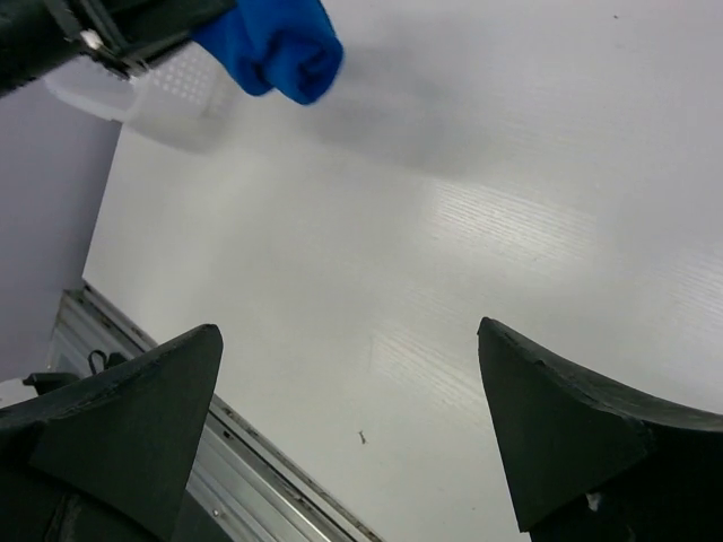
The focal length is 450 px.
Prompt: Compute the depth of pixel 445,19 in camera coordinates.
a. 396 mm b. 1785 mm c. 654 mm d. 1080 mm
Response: a. 396 mm

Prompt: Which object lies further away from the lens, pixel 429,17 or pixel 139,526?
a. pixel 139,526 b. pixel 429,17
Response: b. pixel 429,17

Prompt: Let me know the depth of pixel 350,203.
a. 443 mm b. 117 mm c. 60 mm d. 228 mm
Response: a. 443 mm

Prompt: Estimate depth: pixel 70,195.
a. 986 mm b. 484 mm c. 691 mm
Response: c. 691 mm

